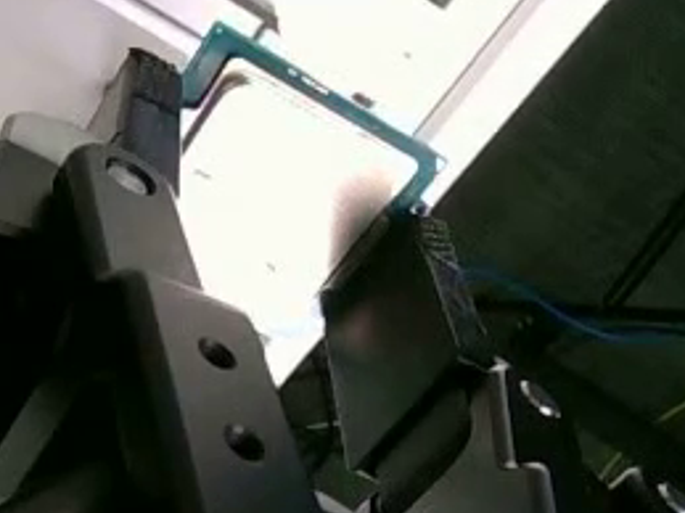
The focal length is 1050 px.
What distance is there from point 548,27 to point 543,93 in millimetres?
945

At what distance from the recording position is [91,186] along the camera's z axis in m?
0.109

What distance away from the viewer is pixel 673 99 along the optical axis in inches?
49.71

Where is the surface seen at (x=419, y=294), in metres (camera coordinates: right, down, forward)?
(0.010, 0.006, 0.151)

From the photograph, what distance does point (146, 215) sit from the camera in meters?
0.110

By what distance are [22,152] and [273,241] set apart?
51 mm

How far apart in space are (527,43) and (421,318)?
0.624 feet

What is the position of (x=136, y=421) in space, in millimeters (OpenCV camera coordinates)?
(-17, 14, 85)

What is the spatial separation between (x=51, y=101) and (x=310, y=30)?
77 millimetres

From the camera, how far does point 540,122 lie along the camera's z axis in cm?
125.9

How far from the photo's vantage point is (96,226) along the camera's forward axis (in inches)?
4.05

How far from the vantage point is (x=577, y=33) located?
31.9 centimetres

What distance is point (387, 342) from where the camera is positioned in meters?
0.151

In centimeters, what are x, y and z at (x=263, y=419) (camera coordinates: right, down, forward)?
(-0.7, 1.4, 8.7)

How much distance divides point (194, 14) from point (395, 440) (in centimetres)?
17.8

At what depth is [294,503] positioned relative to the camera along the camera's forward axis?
8.0 cm

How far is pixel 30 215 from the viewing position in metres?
0.112

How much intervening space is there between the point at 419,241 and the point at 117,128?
0.049 meters
